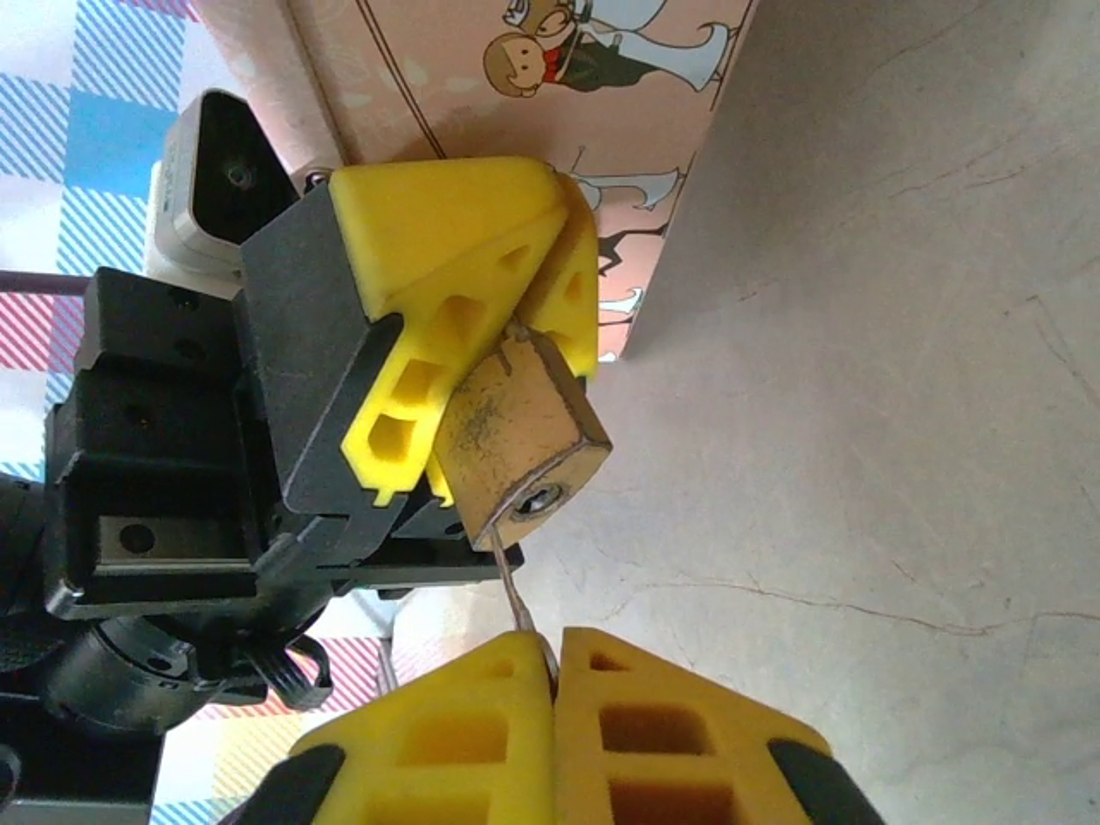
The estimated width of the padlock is 3.0 cm.
